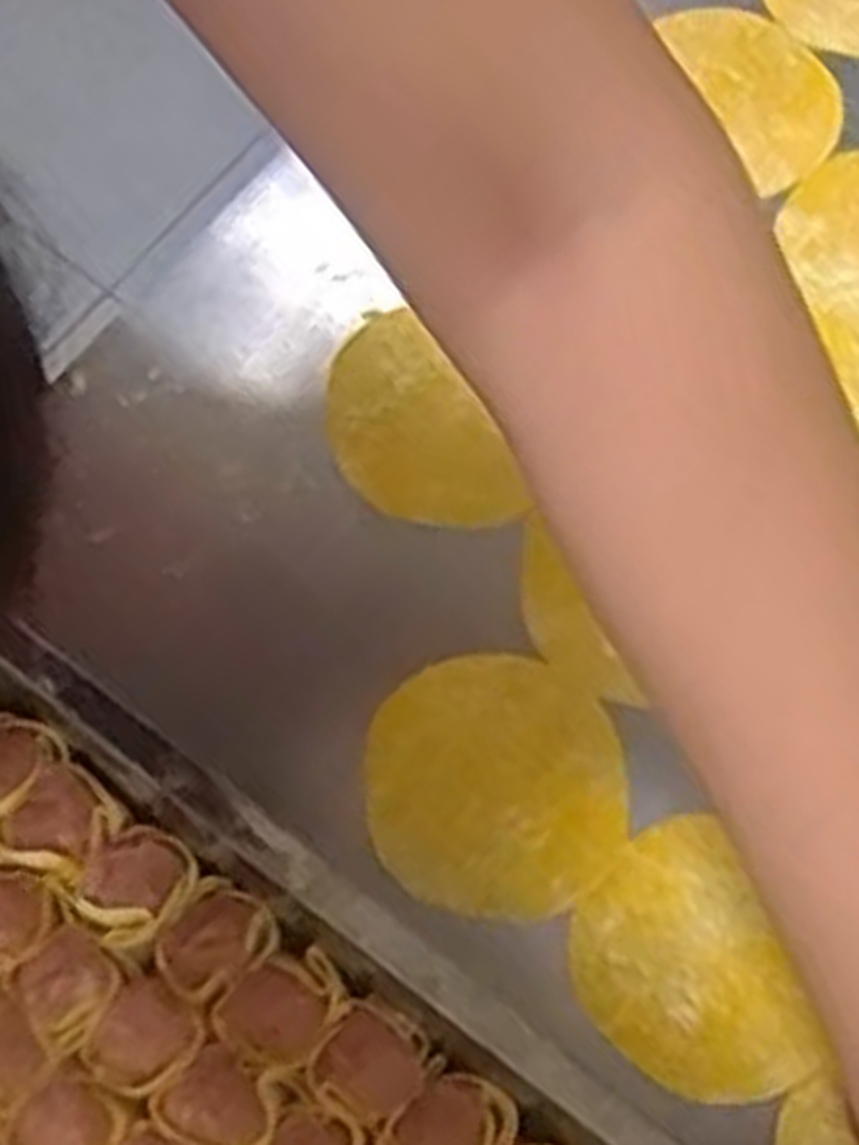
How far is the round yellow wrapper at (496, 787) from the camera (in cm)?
49.0
